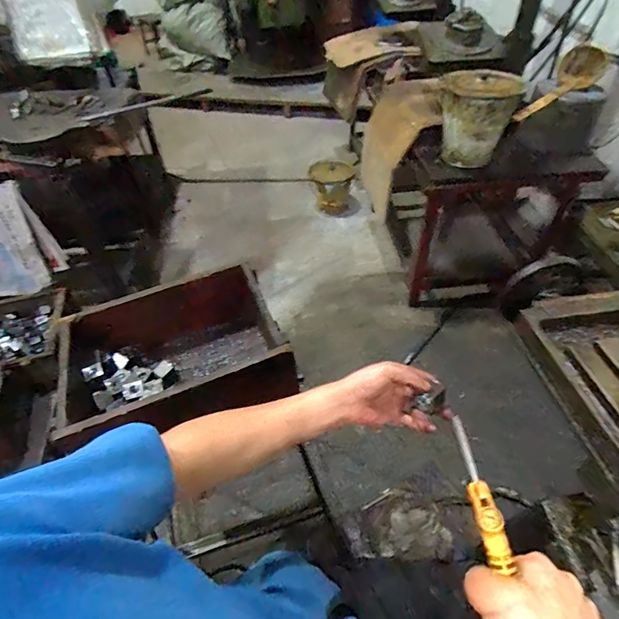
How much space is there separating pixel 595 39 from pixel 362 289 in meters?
1.46

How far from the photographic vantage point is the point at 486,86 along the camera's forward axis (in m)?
1.14

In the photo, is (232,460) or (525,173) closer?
(232,460)

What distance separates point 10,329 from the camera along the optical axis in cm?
134.7

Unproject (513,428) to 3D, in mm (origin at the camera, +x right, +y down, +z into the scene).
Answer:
(693, 398, 1395)

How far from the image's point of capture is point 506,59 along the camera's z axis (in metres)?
1.45

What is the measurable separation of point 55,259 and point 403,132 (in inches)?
51.40

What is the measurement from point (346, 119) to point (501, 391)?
1708 mm

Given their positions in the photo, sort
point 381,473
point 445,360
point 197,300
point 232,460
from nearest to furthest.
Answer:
point 232,460
point 197,300
point 381,473
point 445,360

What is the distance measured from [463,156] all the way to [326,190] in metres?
1.07

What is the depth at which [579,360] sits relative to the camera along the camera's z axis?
585 millimetres

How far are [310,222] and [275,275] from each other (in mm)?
520

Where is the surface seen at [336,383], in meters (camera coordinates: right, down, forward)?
(0.032, 0.087, 0.484)

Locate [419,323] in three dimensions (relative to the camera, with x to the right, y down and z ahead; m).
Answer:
(0.497, 0.057, 1.829)

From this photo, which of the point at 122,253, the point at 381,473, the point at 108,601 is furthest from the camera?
the point at 122,253

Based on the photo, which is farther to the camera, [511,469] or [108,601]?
[511,469]

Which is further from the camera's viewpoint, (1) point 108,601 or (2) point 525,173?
(2) point 525,173

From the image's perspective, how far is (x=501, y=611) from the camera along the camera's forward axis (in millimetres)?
309

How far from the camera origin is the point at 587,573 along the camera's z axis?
21.98 inches

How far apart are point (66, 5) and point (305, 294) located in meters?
1.31

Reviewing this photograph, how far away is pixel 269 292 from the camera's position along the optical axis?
6.339 ft

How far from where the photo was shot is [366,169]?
6.601ft

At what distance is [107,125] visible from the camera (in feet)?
4.31
